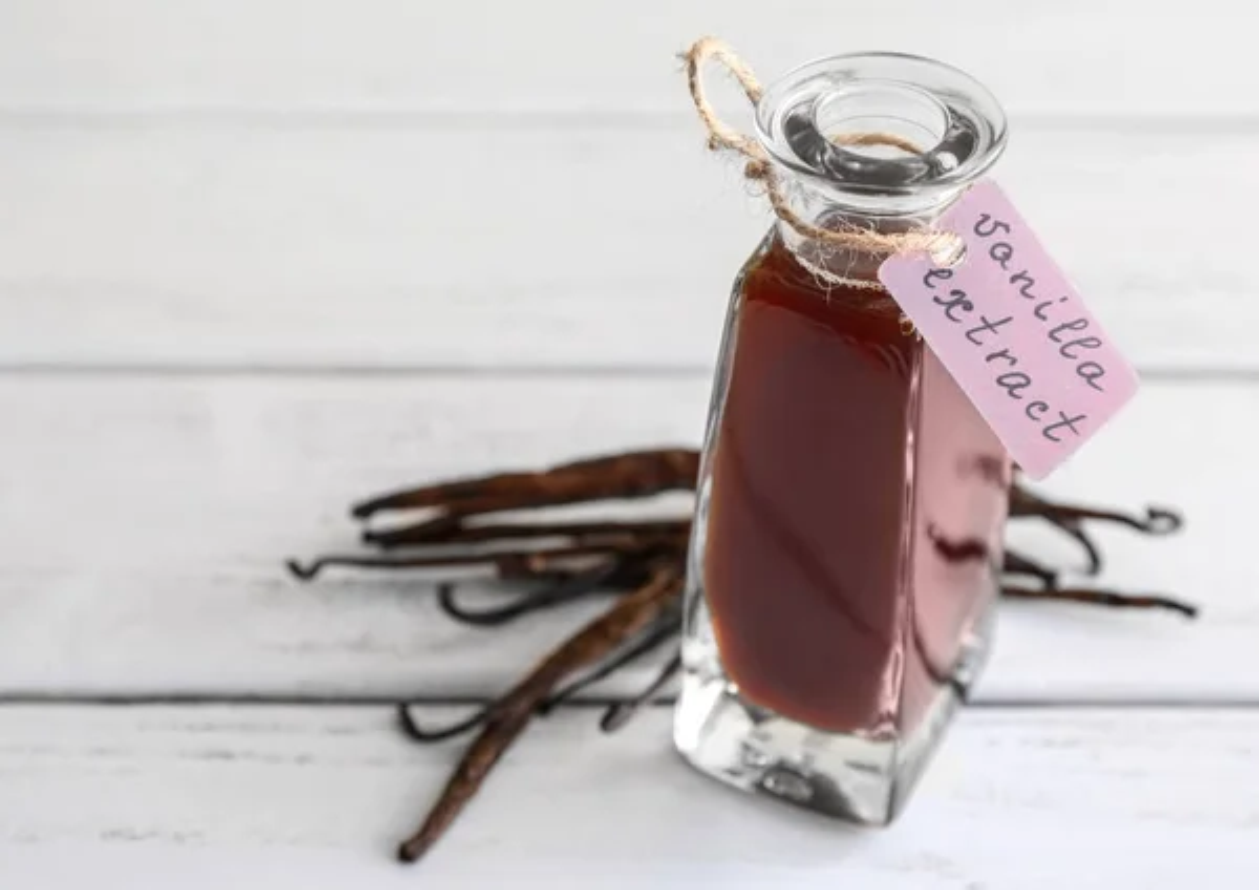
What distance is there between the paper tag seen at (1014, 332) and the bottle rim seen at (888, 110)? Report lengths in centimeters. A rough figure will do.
I get 4cm.

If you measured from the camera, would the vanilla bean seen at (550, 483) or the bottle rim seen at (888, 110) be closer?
The bottle rim is in front.

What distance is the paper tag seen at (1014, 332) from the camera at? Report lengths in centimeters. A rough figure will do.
Around 37cm.

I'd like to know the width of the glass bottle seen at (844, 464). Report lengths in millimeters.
46mm, roughly.

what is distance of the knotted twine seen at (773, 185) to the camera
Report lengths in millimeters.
About 378mm.

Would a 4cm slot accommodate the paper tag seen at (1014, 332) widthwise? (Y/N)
Y

